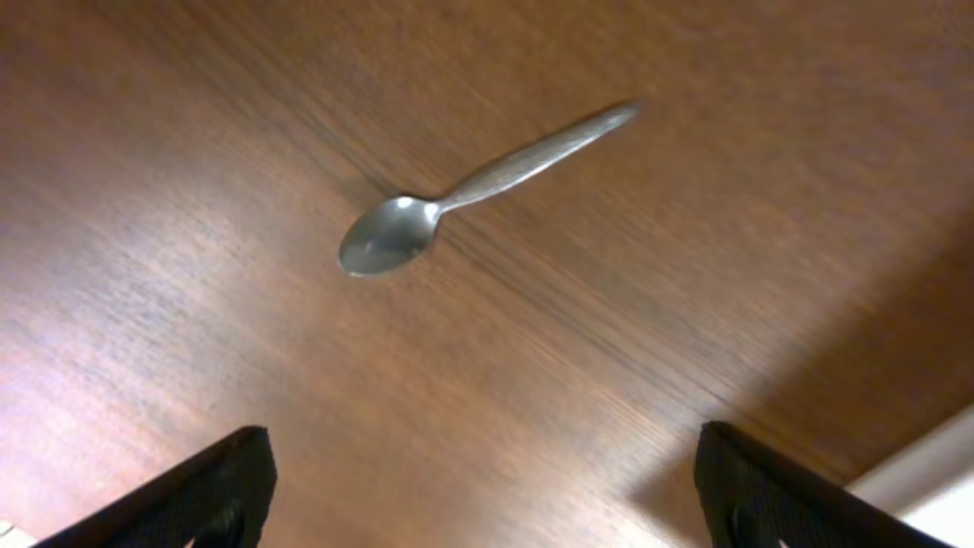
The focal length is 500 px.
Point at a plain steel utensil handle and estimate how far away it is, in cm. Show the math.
Location: (512, 169)
Opposite edges: (440, 206), (640, 106)
Span in the image = √((640 − 440)² + (206 − 106)²) = 224 px
Real span ≈ 8.9 cm
Distance from the camera = focal length × real span / span in the image = 500 × 8.9 / 224 = 19.9 cm
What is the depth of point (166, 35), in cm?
20.9
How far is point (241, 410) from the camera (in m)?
0.279
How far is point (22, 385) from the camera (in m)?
0.307
